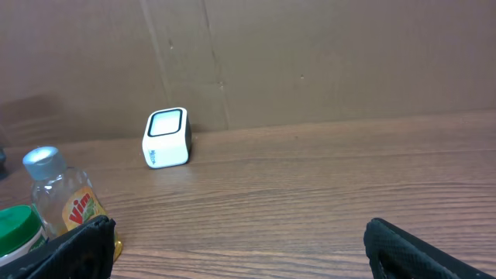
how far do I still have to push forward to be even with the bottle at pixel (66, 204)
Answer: The bottle at pixel (66, 204) is 0.14 metres ahead.
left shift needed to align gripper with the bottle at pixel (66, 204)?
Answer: yes
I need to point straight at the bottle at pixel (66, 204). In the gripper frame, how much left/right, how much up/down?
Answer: Move the gripper 0.19 metres left and 0.11 metres down.
